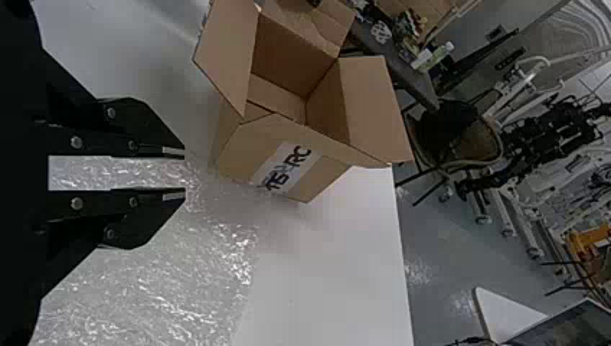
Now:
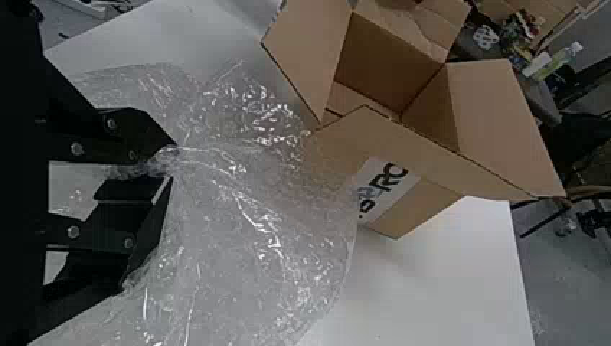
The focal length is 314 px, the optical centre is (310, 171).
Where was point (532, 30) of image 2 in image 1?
[417, 29]
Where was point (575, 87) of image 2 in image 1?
[454, 75]
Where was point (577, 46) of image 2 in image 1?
[449, 45]
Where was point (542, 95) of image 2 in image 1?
[425, 85]
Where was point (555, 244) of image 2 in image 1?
[439, 209]
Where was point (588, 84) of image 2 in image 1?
[463, 73]
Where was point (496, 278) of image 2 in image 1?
[382, 245]
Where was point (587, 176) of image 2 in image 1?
[460, 152]
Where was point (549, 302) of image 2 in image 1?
[434, 256]
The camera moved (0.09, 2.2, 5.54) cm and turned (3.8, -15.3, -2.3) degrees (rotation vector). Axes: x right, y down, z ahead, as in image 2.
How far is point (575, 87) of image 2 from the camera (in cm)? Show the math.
In image 1: (454, 75)
Lens distortion: small
Without the rotation = (454, 75) rotated by (-3.8, 15.3, 2.3) degrees = (573, 91)
Parallax in y = 91 - 87 = 4 px, too small to triangulate
Depth by eye ~ 376.5 cm
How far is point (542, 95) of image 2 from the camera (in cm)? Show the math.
In image 1: (425, 85)
Lens distortion: small
Without the rotation = (425, 85) rotated by (-3.8, 15.3, 2.3) degrees = (534, 103)
Parallax in x = 534 - 542 = -8 px, too small to triangulate
Depth by eye ~ 127.9 cm
